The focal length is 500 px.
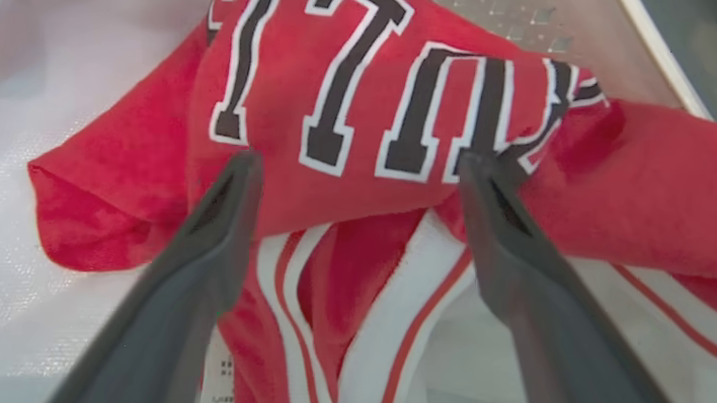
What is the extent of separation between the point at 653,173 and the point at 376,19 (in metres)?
0.080

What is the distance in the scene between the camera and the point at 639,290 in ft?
0.443

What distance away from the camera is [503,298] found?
8.6 centimetres

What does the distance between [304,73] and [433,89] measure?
32mm

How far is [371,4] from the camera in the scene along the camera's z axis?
0.421ft

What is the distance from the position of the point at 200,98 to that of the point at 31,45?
0.209ft

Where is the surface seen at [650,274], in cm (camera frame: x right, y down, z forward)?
(7.5, 1.9, 13.1)

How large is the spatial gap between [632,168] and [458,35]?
0.190ft

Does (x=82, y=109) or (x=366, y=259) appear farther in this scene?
(x=82, y=109)

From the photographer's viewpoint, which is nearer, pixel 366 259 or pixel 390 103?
pixel 390 103

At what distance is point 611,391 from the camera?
0.063 metres

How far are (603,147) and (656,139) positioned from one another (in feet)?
0.042

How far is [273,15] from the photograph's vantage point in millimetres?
127

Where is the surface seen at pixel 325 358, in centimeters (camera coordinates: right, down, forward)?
(-1.0, 4.7, 15.4)

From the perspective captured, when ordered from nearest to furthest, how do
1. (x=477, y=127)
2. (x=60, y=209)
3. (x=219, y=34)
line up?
(x=477, y=127), (x=219, y=34), (x=60, y=209)

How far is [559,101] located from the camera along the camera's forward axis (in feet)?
0.393

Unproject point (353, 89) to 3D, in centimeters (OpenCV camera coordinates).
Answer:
(-0.1, -2.7, 11.8)

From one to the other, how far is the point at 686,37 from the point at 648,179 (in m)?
0.290

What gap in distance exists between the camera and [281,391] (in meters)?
0.161

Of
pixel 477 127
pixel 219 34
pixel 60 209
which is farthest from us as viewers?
pixel 60 209

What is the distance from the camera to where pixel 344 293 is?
14.5cm

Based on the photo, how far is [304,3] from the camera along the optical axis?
12.6 centimetres

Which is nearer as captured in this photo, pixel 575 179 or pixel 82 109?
pixel 575 179
